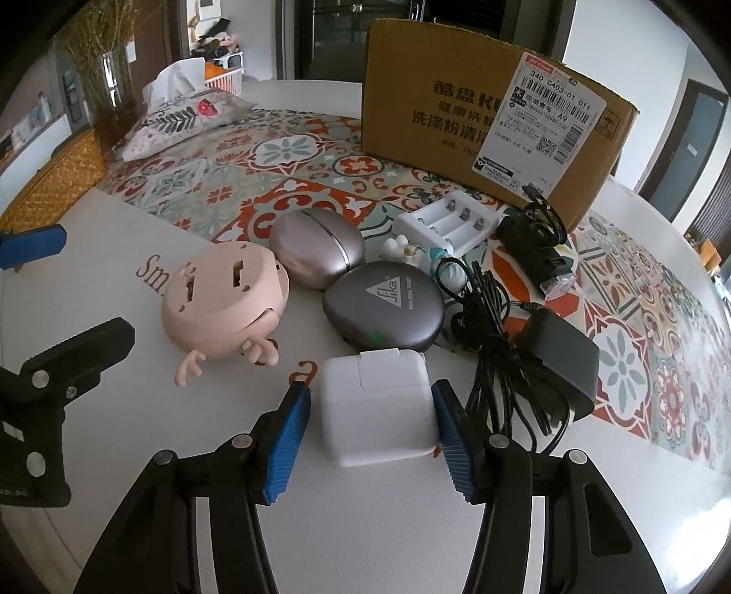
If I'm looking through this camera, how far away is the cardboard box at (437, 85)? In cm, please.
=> 16.8 cm.
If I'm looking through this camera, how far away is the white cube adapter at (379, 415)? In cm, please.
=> 9.7 cm.
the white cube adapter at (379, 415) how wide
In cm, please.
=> Around 4.1 cm, I'd say.
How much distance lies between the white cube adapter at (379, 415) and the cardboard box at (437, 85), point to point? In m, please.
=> Close to 0.239 m.
